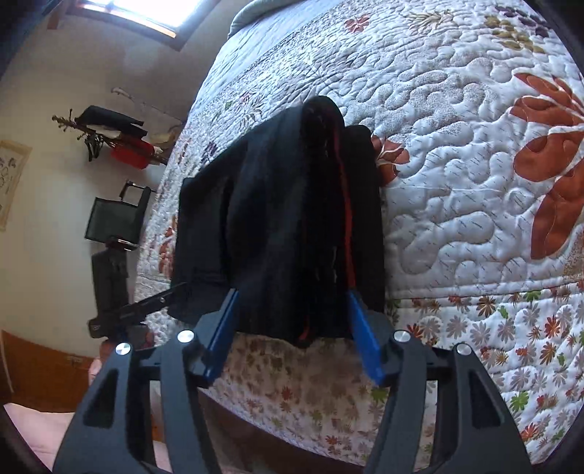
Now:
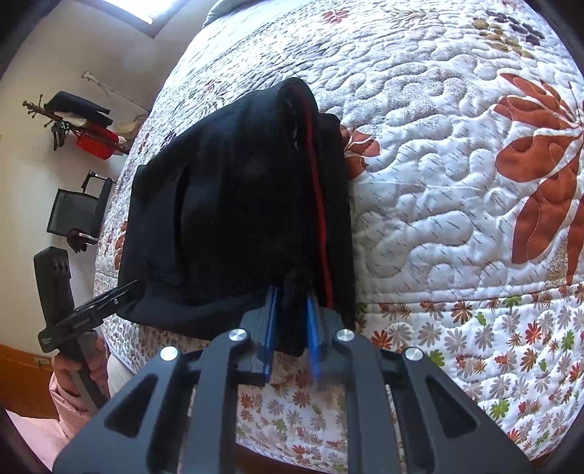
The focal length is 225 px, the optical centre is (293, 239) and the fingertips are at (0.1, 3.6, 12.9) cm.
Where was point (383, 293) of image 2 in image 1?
[415, 289]
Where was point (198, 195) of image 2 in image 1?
[240, 205]
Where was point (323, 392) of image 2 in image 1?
[357, 384]
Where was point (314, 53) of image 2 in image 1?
[343, 65]
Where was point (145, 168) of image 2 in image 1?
[192, 181]
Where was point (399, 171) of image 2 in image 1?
[427, 176]
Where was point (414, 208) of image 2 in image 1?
[441, 209]
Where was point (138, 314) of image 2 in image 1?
[188, 312]
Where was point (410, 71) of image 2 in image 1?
[432, 79]
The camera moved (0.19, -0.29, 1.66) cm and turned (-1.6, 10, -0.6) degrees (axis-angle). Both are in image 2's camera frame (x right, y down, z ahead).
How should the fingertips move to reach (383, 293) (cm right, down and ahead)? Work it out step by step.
Match in image 1: (415, 289)
Lens distortion: too large to triangulate
Depth by eye ≈ 12.0 cm
Right of the camera ≈ 5.2 cm
Down from the camera ≈ 3.1 cm
From the fingertips = (right, down, depth) - fingertips = (5.2, 3.1, 12.0) - (0.1, 3.6, 12.9) = (5.1, -0.5, -0.9) cm
If I closed now, would that point be between the fingertips? no
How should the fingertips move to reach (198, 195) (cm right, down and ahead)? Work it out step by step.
Match in image 1: (240, 205)
Lens distortion: small
Corrected for the turn = (240, 205) rotated by (1.6, -10, 0.6) degrees = (196, 196)
Disparity in x = 196 - 198 = -2 px, too small to triangulate
Depth by eye ≈ 14.3 cm
Right of the camera ≈ -6.6 cm
Down from the camera ≈ -3.0 cm
From the fingertips = (right, down, depth) - fingertips = (-6.6, -3.0, 14.3) - (0.1, 3.6, 12.9) = (-6.7, -6.6, 1.4) cm
If I closed now, would that point be between the fingertips? no
